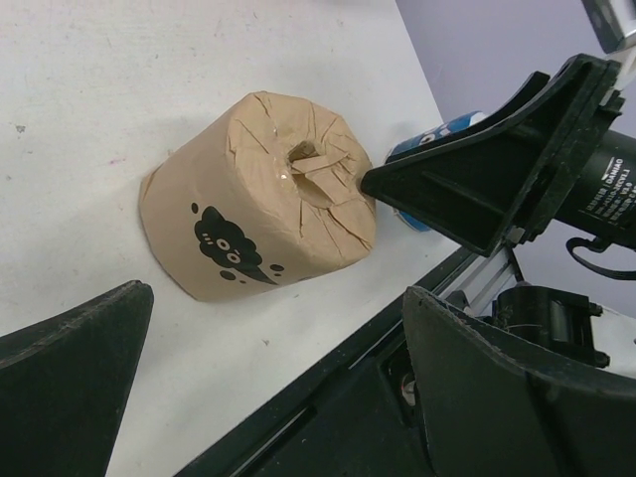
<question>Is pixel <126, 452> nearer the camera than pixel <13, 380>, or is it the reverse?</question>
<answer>pixel <13, 380></answer>
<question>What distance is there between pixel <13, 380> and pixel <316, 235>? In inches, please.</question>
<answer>6.2</answer>
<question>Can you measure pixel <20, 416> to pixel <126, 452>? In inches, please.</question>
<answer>7.4</answer>
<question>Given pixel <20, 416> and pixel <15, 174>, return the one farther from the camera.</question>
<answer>pixel <15, 174></answer>
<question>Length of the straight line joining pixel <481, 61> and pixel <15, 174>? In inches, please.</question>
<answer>25.1</answer>
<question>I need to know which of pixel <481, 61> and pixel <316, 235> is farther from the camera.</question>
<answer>pixel <481, 61></answer>
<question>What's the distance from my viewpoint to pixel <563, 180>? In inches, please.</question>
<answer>8.7</answer>
